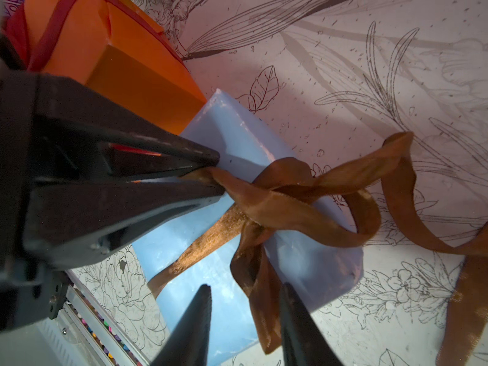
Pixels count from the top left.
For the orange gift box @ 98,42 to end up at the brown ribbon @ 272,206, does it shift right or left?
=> right
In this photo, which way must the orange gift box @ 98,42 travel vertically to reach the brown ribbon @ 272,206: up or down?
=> down
